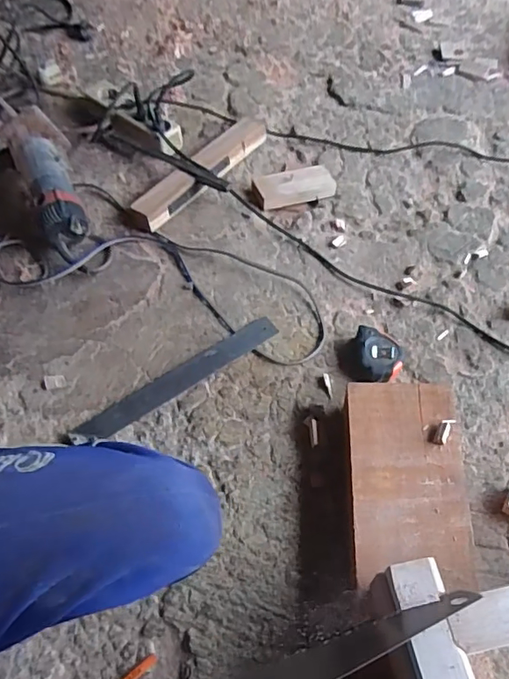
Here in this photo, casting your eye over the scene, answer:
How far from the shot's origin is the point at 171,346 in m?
0.86

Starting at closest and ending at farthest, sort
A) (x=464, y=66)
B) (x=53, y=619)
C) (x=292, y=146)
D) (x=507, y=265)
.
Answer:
(x=53, y=619) → (x=507, y=265) → (x=292, y=146) → (x=464, y=66)

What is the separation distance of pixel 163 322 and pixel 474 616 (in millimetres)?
632

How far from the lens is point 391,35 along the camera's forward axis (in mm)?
1355

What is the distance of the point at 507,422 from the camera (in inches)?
29.98

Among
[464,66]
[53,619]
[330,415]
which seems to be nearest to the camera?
[53,619]

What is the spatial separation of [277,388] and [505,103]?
0.83 meters

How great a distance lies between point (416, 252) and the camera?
978mm

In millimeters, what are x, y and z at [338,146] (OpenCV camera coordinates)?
(173, -348, 1149)

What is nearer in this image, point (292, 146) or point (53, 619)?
point (53, 619)

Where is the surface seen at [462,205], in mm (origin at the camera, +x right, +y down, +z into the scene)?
(394, -227, 1042)

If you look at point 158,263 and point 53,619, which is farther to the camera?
point 158,263

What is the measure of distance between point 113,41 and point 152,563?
3.911 feet

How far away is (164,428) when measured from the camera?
77.9 centimetres

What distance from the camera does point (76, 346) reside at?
0.86 m

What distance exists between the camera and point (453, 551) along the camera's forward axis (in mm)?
586

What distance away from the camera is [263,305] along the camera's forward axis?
0.91 m

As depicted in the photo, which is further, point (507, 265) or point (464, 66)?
point (464, 66)

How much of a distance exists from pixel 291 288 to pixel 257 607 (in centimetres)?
52.4

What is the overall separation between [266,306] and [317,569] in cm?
44.0

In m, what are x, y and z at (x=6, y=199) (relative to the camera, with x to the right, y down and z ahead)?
(-0.424, -0.214, 1.053)

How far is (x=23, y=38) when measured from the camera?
131.6 cm

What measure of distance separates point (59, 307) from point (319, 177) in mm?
518
